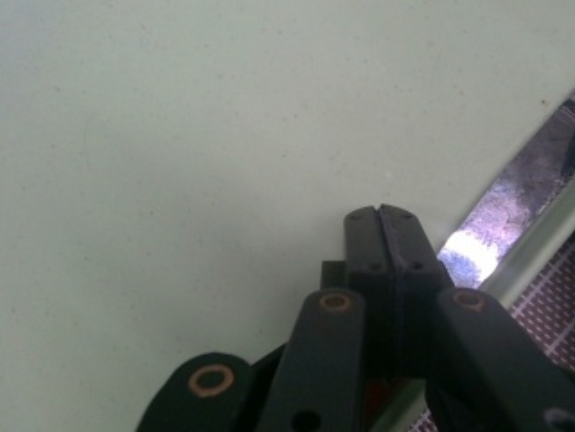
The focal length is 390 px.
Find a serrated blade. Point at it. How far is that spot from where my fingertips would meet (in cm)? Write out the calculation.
Where the fingertips would meet: at (371, 245), depth ≈ 11.2 cm
Serrated blade: at (532, 179), depth ≈ 10.9 cm
Forward = object depth - fingertip depth = 10.9 - 11.2 = -0.3 cm
Right of the fingertips ≈ 4.5 cm
Down from the fingertips ≈ -1.9 cm
Straight-line distance = √(forward² + right² + down²) = √((-0.3)² + 4.5² + (-1.9)²) = 4.9 cm
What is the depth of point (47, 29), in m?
0.134
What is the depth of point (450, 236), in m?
0.111
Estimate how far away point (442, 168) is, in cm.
11.3
